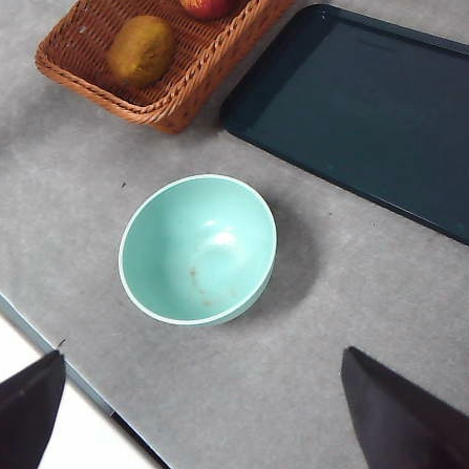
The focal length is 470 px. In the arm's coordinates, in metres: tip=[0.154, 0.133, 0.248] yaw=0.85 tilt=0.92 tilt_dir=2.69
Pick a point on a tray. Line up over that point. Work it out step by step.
Tray: pixel (389, 116)
Spot straight below the gripper: (315, 454)
Error right in the picture ≈ 0.090 m
Error up in the picture ≈ 0.257 m
Picture right, in the arm's axes = (cos(yaw), sin(yaw)) = (cos(0.85), sin(0.85)) = (0.660, 0.751)
Picture up, in the arm's axes = (-sin(yaw), cos(yaw)) = (-0.751, 0.660)
Move = error right × picture right + error up × picture up = 0.090 × (0.660, 0.751) + 0.257 × (-0.751, 0.660) = (-0.134, 0.237) m
Target = tip + move = (0.154, 0.133) + (-0.134, 0.237) = (0.020, 0.370) m
Length of the move = √((-0.134)² + 0.237²) = 0.272 m
Lined up already (within 0.02 m)? 0.272 ≥ 0.02, so no
